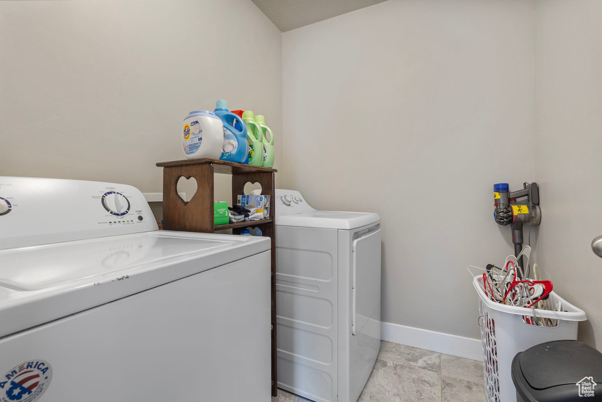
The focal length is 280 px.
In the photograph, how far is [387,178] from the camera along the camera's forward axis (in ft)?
6.72

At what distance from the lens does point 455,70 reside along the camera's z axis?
1.85 metres

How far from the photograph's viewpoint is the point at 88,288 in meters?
0.44

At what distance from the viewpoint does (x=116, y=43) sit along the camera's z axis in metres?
1.20

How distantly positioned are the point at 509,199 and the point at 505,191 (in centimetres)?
5

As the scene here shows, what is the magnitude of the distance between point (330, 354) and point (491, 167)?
4.81 feet

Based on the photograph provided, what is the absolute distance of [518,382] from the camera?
64 cm

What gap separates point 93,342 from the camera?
45 centimetres

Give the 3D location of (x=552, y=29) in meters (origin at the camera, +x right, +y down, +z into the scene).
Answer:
(1.21, -0.82, 1.36)

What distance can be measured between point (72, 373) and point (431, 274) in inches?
77.2

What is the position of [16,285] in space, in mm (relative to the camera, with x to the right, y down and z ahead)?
(-436, 129, 434)

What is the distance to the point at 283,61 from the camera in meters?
2.47

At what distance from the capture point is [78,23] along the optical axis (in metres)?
1.08

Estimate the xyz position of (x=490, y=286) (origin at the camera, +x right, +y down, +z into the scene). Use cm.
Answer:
(84, 38, 125)

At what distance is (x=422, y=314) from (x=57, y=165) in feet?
7.09

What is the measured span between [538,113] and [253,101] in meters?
1.75

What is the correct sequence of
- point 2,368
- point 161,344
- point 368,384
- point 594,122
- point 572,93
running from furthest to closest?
point 368,384
point 572,93
point 594,122
point 161,344
point 2,368

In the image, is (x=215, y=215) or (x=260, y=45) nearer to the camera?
(x=215, y=215)

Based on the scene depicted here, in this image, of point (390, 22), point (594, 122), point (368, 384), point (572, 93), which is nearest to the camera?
point (594, 122)

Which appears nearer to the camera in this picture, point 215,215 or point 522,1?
point 215,215

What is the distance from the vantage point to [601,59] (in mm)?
894

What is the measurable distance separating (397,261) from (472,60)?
1.40 metres
